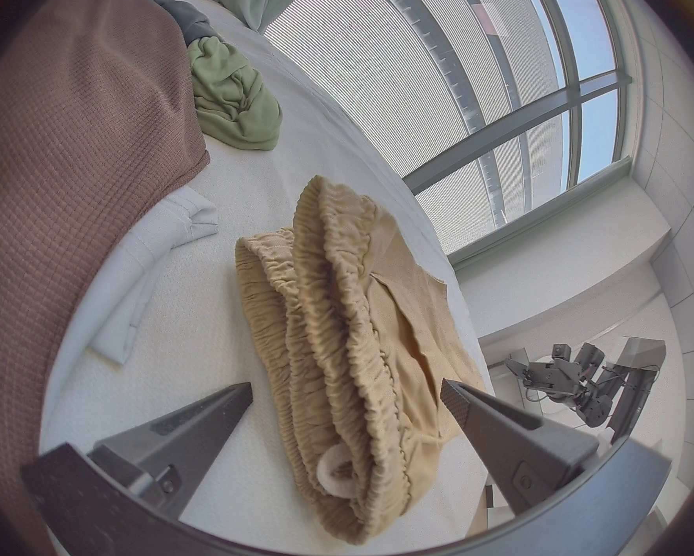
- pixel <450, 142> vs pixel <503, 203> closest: Pixel <450, 142>
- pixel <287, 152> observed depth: 19.2 cm
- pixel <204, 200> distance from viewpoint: 9.0 cm
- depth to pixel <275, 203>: 14.5 cm
